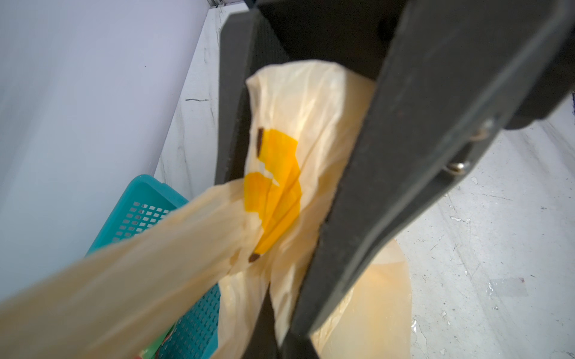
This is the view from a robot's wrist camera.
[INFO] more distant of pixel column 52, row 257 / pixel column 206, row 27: pixel column 206, row 27
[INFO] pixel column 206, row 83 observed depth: 49.7 cm
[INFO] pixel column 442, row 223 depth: 28.4 cm
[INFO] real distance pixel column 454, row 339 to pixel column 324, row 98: 34.6 cm
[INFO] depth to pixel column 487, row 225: 26.7 cm
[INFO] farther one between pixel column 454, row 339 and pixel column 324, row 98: pixel column 454, row 339
